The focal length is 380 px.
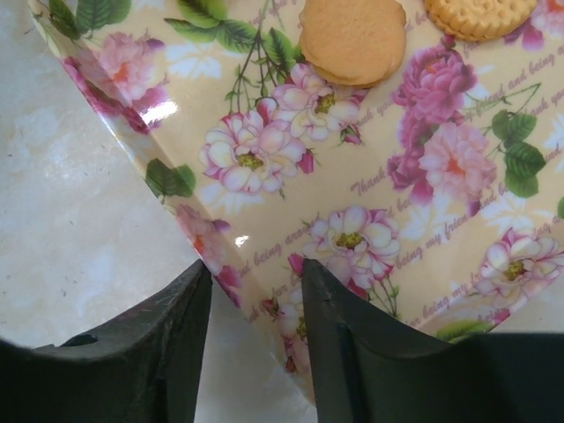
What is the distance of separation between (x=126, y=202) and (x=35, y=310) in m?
0.06

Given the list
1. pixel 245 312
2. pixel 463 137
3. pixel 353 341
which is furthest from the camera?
pixel 463 137

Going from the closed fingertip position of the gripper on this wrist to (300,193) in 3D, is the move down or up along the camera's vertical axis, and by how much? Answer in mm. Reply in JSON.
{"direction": "up", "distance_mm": 29}

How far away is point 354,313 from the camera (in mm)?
92

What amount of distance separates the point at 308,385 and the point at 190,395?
2.15 inches

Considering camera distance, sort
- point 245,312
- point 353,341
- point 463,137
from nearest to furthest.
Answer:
point 353,341, point 245,312, point 463,137

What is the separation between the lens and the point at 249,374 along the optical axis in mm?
153

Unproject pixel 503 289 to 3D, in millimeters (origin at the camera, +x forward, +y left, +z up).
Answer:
(151, -87, -31)

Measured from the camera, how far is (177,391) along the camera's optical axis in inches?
3.20

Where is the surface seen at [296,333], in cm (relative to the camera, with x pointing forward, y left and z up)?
(15.1, -0.6, -4.8)

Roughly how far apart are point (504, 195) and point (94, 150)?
17.0cm

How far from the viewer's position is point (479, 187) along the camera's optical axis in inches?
6.26

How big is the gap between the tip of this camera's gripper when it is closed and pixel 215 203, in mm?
30

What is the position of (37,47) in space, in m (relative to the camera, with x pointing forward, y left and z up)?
(0.153, 0.102, 0.068)

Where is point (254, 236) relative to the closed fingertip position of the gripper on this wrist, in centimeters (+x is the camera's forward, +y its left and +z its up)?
(0.3, 0.2, 1.1)

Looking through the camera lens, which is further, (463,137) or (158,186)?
(463,137)

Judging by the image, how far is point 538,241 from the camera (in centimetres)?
15.9

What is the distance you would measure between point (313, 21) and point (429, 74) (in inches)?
2.14

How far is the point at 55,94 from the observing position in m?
0.15

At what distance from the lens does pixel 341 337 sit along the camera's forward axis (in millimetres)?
76

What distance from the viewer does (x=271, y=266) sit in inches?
5.99

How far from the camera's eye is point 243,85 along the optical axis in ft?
0.51

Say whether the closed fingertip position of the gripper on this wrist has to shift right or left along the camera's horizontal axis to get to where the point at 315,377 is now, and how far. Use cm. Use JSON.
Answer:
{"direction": "right", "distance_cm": 1.9}

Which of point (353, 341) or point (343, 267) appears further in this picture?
point (343, 267)

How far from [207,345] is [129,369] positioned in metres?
0.11

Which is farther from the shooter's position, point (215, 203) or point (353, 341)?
point (215, 203)

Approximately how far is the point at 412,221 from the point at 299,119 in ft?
0.20
